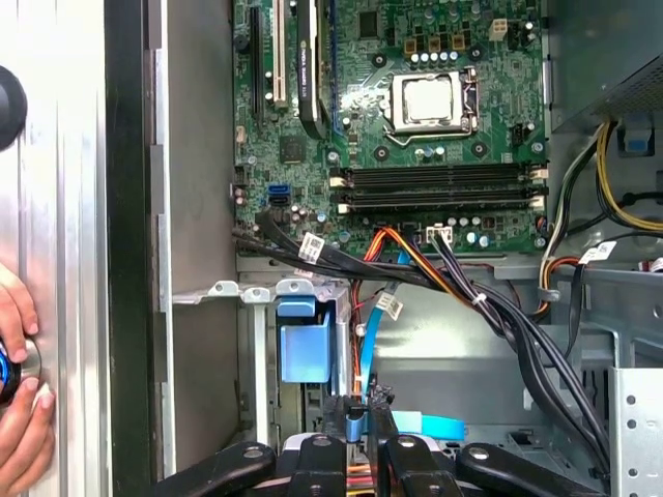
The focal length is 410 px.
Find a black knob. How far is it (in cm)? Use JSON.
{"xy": [10, 109], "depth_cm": 37.1}
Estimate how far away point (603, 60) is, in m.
0.246
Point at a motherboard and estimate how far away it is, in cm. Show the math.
Pixel: (387, 113)
Edges: (235, 127), (544, 127)
Apparent size = 544 - 235 = 309 px
Physical size: about 24.3 cm
Distance = focal length * physical size / apparent size = 410 * 24.3 / 309 = 32.2 cm
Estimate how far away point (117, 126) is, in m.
0.180
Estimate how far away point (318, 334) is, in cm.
18.9
